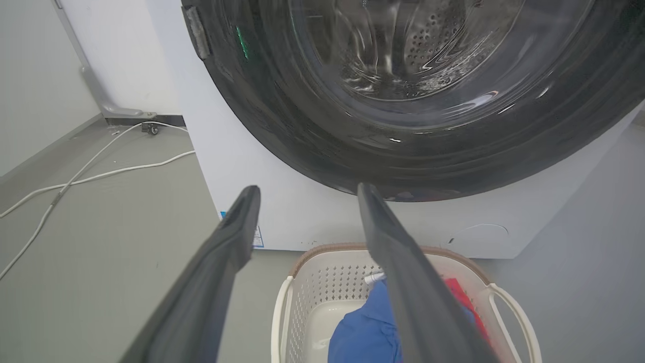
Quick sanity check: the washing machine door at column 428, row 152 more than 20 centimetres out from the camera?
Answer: yes
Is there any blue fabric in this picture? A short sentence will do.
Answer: Yes, there is some blue fabric.
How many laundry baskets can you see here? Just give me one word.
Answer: One
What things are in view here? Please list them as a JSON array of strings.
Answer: ["washing machine", "basket", "blue cloth", "red cloth", "white cable", "gripper fingers", "floor", "wall"]
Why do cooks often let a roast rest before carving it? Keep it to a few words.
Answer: To keep the juices in
